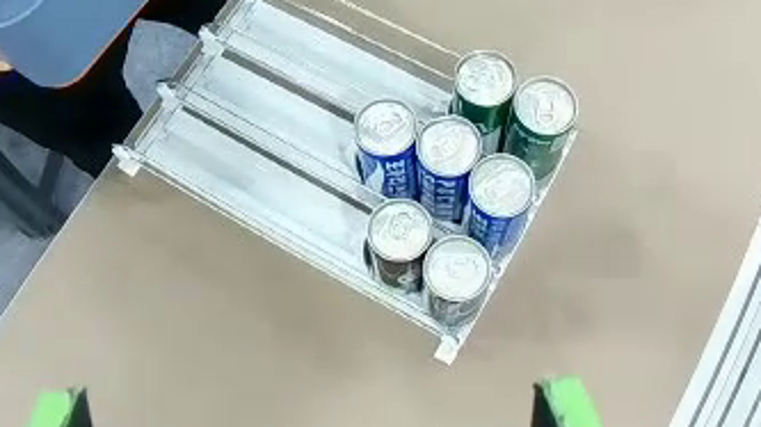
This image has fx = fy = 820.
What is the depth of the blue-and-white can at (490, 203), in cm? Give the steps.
Real size ~ 4.7 cm
Edge pixels: (469, 200), (528, 210)
Size in the image = sqrt((528 - 469)**2 + (210 - 200)**2) = 60 px
Distance = focal length * real size / size in the image = 820 * 4.7 / 60 = 64.2 cm
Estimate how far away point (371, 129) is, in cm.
65.0
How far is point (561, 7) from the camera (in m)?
0.829
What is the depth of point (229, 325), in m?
0.742
